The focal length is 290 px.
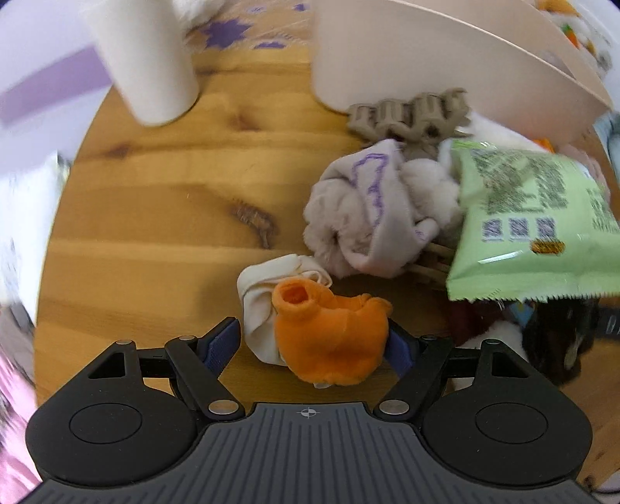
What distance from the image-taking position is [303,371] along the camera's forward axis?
12.0cm

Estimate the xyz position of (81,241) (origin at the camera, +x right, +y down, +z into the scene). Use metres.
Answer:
(-0.185, -0.013, 0.181)

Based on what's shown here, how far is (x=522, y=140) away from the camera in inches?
5.68

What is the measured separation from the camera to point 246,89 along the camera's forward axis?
218 mm

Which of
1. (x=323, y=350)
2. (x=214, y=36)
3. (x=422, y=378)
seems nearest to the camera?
(x=422, y=378)

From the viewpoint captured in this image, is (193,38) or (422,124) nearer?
(422,124)

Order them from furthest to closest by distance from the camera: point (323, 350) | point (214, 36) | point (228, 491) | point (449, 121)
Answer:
point (214, 36) > point (449, 121) > point (323, 350) > point (228, 491)

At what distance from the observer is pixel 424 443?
0.155 feet

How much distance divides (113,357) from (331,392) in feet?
0.41

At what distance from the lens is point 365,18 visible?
0.12 m

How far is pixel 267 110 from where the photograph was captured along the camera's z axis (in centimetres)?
21.1

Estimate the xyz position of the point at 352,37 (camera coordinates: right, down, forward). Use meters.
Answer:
(0.027, -0.136, 0.140)

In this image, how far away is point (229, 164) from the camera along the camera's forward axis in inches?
7.83

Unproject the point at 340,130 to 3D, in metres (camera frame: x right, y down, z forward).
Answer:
(0.025, -0.098, 0.207)

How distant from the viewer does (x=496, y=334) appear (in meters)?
0.14

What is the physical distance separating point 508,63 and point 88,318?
341mm

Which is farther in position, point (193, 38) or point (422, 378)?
point (193, 38)

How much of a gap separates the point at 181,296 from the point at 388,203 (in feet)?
0.46

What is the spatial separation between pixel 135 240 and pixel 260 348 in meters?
0.13

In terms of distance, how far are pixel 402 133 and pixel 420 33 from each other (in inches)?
2.78

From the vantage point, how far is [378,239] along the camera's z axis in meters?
0.13

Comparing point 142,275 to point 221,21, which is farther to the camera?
point 221,21

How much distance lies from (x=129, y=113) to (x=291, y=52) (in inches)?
6.74
